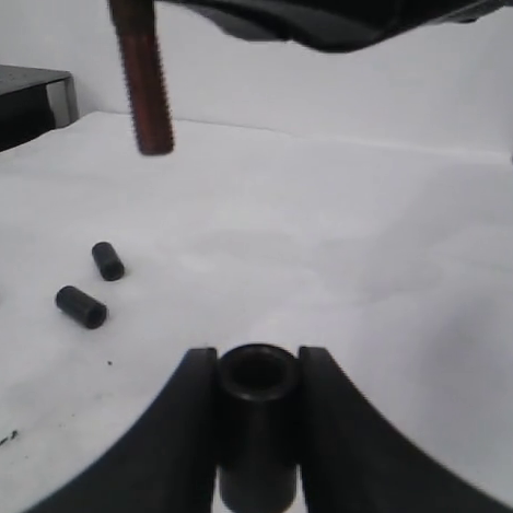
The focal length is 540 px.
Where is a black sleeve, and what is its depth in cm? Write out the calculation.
Pixel: (257, 438)
Edges: (219, 432), (298, 432)
Size in pixels = 298 - 219 = 79 px
Real size: about 1.5 cm
Depth = focal length * real size / size in pixels = 540 * 1.5 / 79 = 10.3 cm
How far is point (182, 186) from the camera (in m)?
0.57
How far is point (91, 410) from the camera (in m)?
0.28
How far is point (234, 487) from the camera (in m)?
0.11
